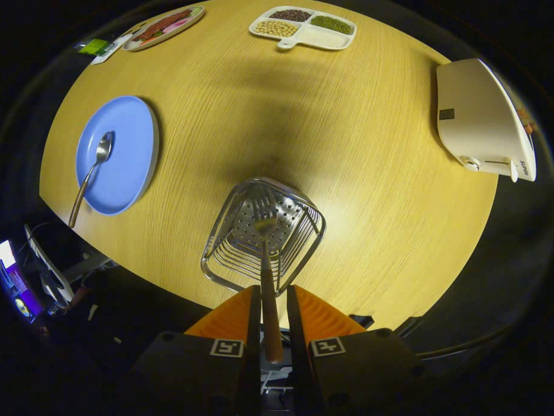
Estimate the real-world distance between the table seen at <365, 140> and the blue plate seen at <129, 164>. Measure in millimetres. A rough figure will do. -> Around 331 mm
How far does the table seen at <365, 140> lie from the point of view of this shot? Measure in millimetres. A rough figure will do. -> Around 206 mm
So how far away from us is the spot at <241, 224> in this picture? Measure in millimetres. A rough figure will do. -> Around 236 mm
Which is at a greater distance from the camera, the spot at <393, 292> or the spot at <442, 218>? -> The spot at <393, 292>
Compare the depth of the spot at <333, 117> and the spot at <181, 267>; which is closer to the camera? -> The spot at <333, 117>
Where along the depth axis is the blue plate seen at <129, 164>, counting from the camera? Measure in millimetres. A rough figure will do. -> Around 231 mm
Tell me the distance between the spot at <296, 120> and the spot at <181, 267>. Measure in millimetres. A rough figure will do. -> Around 288 mm
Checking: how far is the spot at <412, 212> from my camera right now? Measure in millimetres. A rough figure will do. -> Around 217 mm
